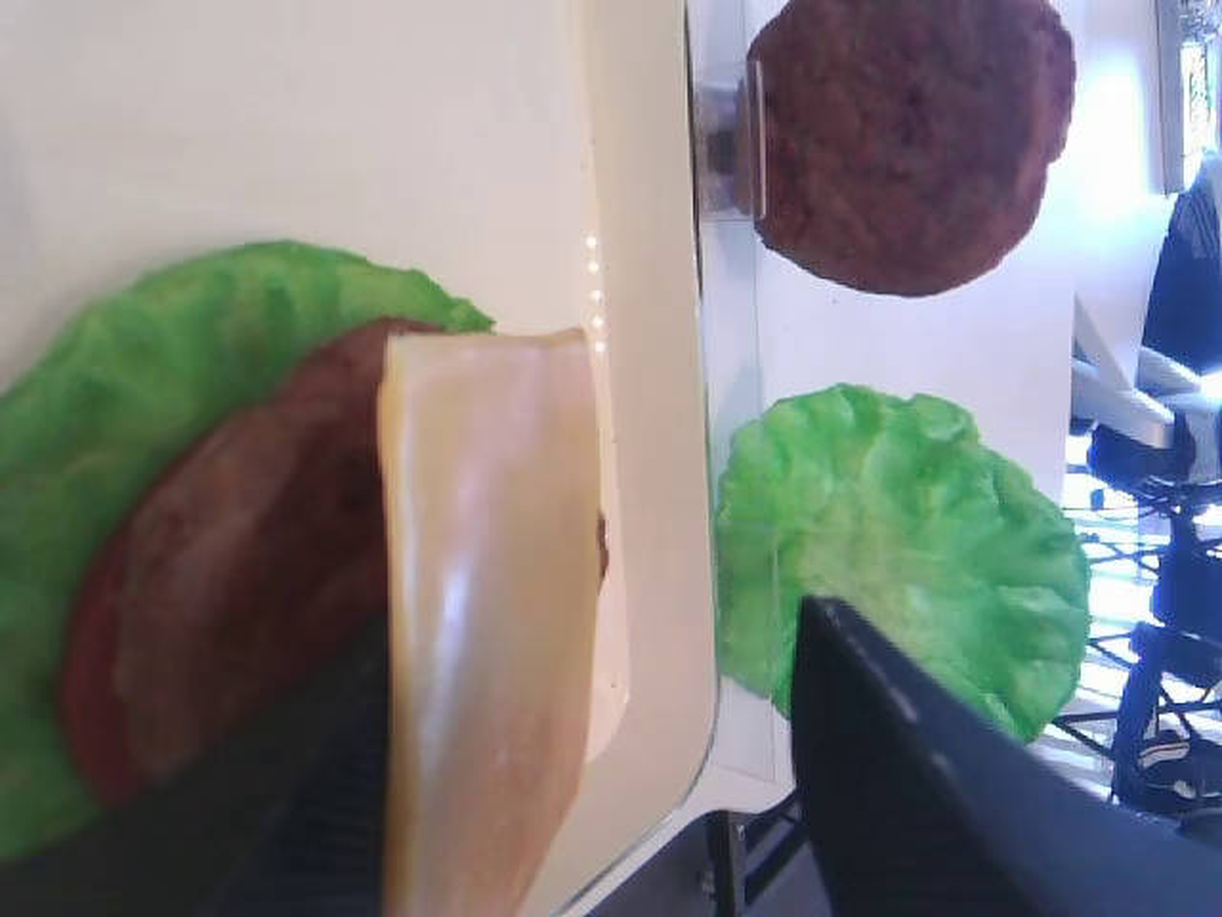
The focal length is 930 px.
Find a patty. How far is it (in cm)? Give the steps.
Location: (919, 113)
Endpoints: (764, 148), (1062, 148)
Apparent span = 1062 - 764 = 298 px
True span ≈ 7.7 cm
Distance = focal length * true span / apparent span = 930 * 7.7 / 298 = 24.0 cm
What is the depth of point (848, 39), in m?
0.247
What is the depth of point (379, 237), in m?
0.188
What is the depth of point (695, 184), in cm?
23.1
